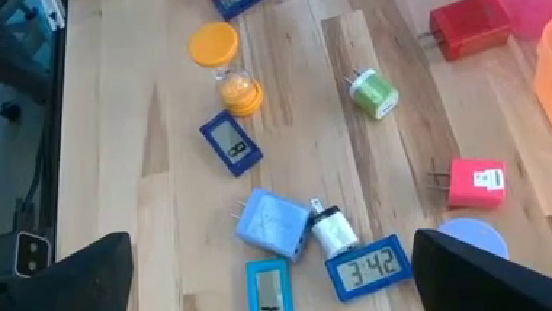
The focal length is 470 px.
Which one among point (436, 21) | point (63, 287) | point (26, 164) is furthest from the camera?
point (26, 164)

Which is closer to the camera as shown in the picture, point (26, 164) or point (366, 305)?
point (366, 305)

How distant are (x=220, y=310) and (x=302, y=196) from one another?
126mm

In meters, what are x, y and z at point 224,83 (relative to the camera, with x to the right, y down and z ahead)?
(-0.051, -0.071, 0.462)

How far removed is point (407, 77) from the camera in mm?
460

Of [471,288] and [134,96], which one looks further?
[134,96]

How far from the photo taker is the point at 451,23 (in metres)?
0.443

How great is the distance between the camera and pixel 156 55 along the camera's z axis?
0.544 metres

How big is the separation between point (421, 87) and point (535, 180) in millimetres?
125

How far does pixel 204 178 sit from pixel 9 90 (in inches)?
64.78

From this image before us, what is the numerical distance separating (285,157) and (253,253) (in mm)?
96

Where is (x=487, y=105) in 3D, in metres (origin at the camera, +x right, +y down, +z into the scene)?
(0.186, -0.044, 0.432)

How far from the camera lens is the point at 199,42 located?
40.8 centimetres

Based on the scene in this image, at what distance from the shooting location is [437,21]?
0.448m

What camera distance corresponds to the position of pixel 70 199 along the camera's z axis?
0.490m

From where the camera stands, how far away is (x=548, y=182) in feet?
1.293

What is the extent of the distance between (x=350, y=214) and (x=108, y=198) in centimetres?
24.9

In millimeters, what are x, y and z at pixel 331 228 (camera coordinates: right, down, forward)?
(45, 60, 386)

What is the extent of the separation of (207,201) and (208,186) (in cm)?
1.5

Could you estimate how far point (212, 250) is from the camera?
0.433 m

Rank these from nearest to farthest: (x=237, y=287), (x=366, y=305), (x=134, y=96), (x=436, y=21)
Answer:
1. (x=366, y=305)
2. (x=237, y=287)
3. (x=436, y=21)
4. (x=134, y=96)

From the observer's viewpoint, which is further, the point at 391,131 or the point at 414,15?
the point at 414,15

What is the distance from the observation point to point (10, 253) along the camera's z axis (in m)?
0.416
